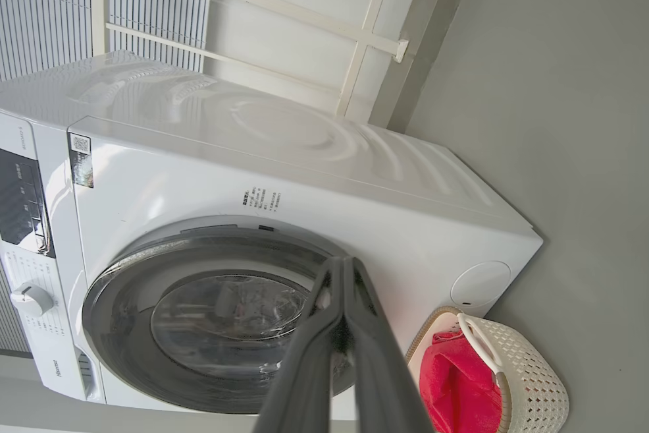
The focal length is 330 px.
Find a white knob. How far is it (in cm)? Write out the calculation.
Pixel: (29, 300)
Edge pixels: (20, 286), (43, 313)
Size in pixels = √((43 − 20)² + (313 − 286)²) = 35 px
Real size ≈ 5.1 cm
Depth = focal length × real size ÷ size in pixels = 330 × 5.1 ÷ 35 = 48.1 cm
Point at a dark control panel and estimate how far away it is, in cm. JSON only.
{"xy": [14, 195], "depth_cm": 39.6}
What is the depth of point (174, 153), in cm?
38.7
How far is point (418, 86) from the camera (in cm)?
112.3
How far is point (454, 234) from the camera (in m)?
0.492
